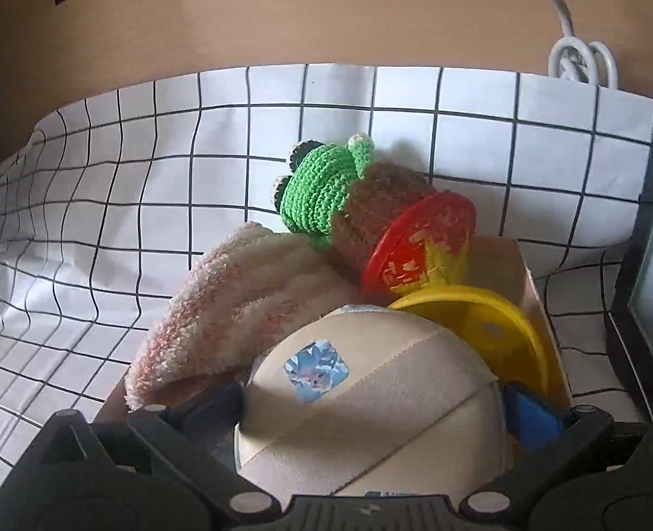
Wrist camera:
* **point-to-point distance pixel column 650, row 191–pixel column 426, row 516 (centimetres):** 23.8
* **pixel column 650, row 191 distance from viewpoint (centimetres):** 18.2
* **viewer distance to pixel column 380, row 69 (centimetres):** 23.3
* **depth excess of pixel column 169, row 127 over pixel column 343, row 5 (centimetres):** 5.7
